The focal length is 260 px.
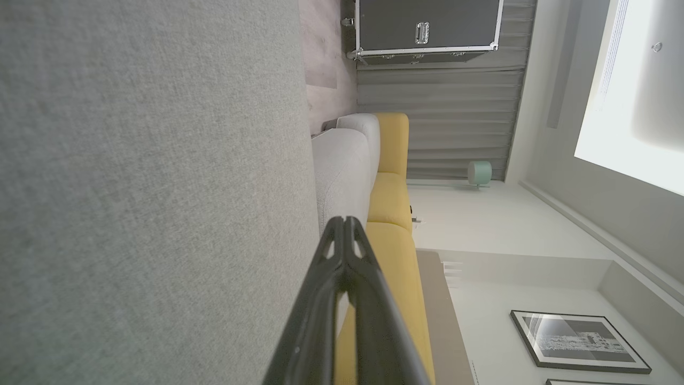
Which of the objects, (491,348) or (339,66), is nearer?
(491,348)

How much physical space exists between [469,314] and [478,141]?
2.413 meters

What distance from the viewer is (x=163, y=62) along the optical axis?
124 millimetres

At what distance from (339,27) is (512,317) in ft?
8.290

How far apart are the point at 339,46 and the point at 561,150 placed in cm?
256.6

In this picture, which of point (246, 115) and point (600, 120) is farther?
point (600, 120)

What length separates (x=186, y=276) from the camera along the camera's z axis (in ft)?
0.470

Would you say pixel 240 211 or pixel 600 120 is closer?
pixel 240 211

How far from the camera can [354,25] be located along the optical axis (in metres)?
2.185

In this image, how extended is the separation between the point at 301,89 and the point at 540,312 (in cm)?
210.2

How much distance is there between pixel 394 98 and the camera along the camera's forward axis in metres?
3.310

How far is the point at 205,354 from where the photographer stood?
16.0 cm

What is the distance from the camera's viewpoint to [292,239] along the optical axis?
0.292 m

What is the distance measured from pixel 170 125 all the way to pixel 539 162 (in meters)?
3.905

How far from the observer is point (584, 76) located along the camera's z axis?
2422 millimetres

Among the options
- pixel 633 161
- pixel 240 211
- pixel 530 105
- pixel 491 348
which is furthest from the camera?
pixel 530 105

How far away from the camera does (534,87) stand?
2.981 meters

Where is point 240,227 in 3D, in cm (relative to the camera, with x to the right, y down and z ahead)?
(-7.4, 1.7, 19.1)

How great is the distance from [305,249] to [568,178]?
3303mm

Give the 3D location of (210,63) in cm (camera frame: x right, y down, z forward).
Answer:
(-8.0, -8.5, 15.6)

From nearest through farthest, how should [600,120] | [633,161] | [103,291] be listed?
[103,291], [633,161], [600,120]

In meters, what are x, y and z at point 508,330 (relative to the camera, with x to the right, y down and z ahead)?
(1.037, 0.790, 1.591)

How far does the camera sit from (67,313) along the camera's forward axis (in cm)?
8.9
